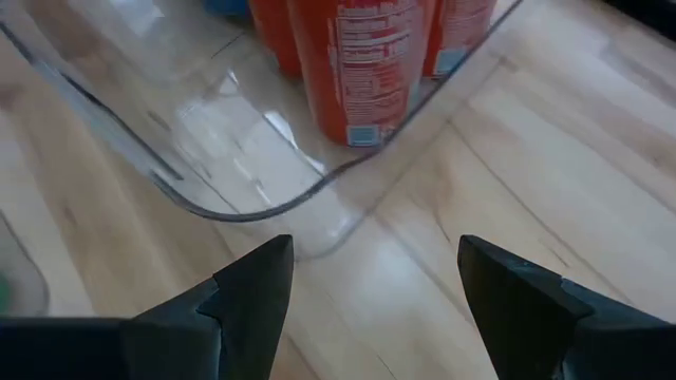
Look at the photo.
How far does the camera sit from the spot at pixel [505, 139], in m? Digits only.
0.218
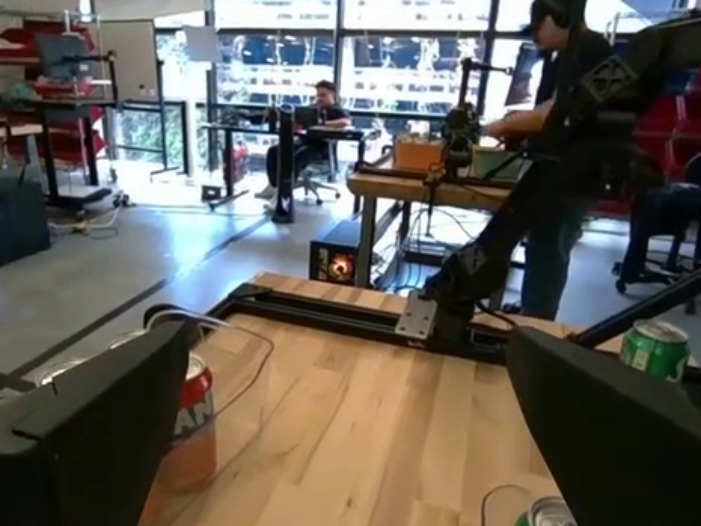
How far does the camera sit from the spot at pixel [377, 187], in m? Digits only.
1.827
